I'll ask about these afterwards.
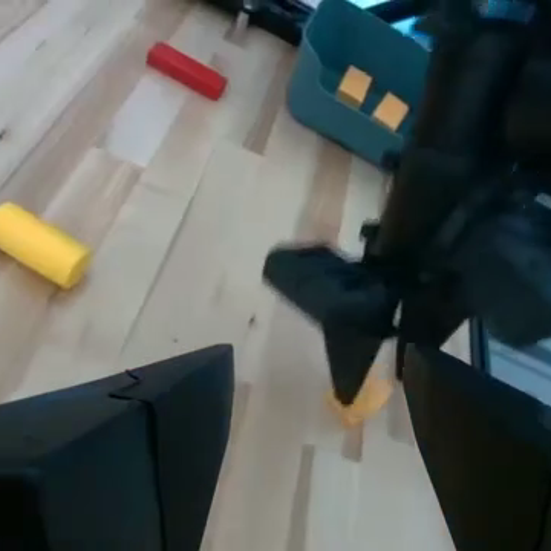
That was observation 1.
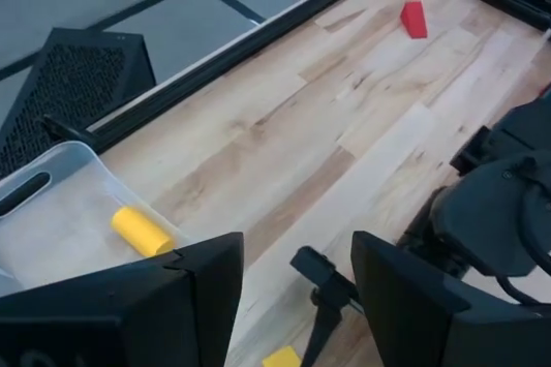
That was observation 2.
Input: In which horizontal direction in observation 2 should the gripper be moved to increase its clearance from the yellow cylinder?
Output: right
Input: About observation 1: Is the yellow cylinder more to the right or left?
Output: left
